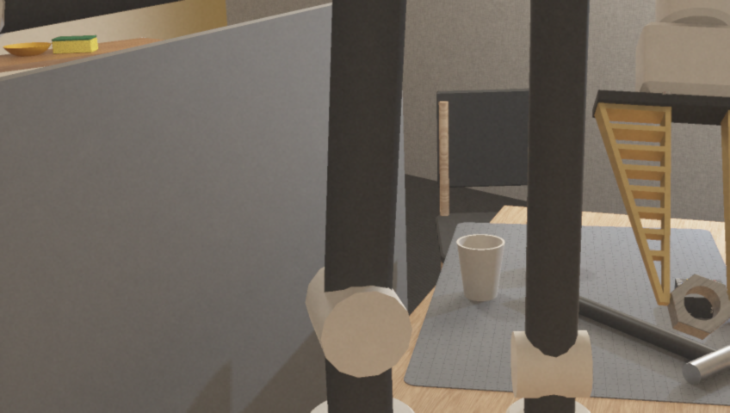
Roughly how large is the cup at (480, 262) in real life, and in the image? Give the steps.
Real size ≈ 10.2 cm
Endpoints: (480, 234), (480, 300)
Size in the image = 300 − 234 = 66 px
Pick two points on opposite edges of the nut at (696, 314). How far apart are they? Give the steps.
Real size ≈ 2.8 cm
Endpoints: (689, 334), (709, 279)
Size in the image = √((709 − 689)² + (334 − 279)²) = 59 px
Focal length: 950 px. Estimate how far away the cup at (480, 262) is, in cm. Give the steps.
Depth = focal length × real size ÷ size in the image = 950 × 10.2 ÷ 66 = 146.8 cm
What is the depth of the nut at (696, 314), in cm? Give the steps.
Depth = focal length × real size ÷ size in the image = 950 × 2.8 ÷ 59 = 45.1 cm
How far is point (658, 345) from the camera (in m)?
1.223
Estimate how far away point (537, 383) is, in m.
0.967
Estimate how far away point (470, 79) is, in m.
4.786
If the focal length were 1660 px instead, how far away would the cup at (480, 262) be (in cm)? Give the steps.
Depth = focal length × real size ÷ size in the image = 1660 × 10.2 ÷ 66 = 256.5 cm
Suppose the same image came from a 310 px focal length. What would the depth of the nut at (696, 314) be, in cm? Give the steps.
Depth = focal length × real size ÷ size in the image = 310 × 2.8 ÷ 59 = 14.7 cm
